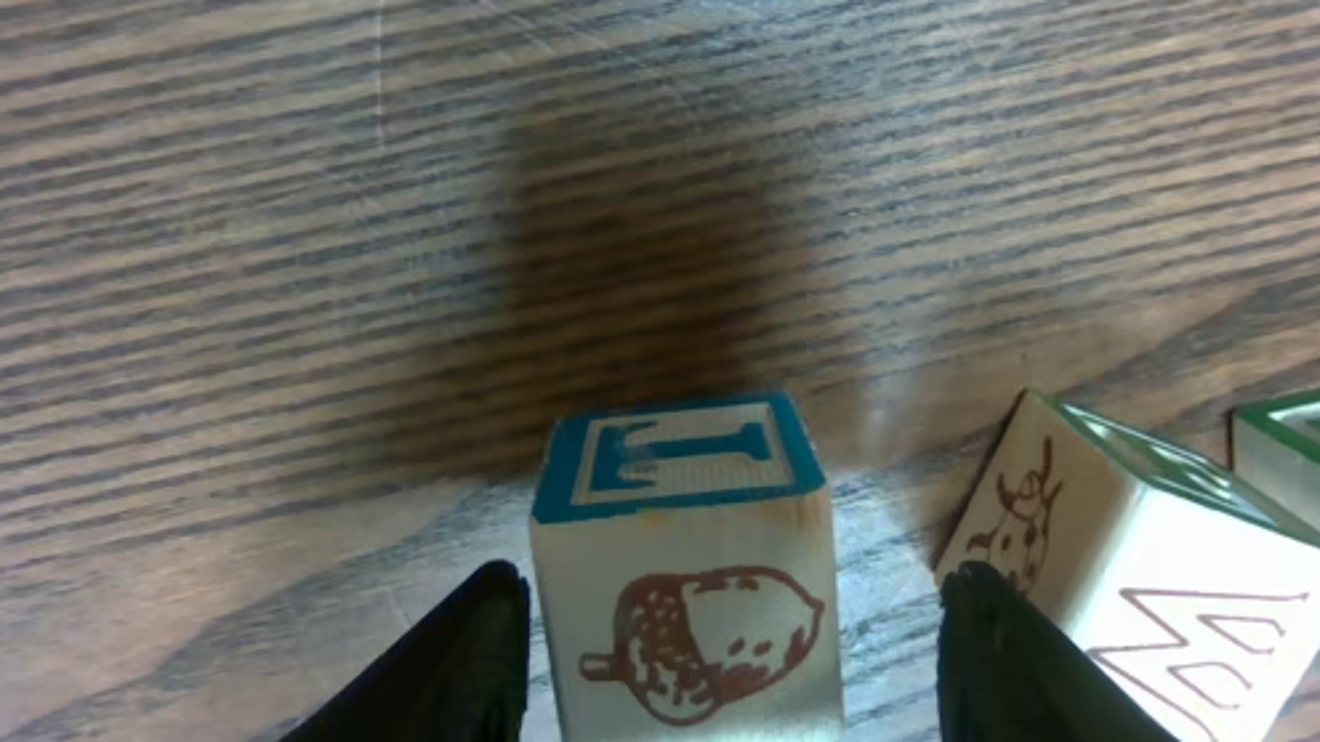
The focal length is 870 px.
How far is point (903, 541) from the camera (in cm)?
11.9
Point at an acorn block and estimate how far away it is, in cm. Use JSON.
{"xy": [682, 583], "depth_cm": 8.5}
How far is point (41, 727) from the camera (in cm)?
11.7
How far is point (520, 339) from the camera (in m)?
0.108
